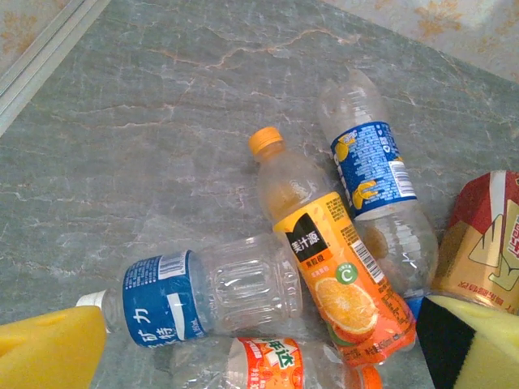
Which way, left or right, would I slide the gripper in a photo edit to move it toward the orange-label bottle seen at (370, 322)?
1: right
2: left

1

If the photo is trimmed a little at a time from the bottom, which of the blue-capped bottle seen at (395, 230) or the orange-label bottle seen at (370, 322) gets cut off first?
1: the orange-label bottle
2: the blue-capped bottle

1

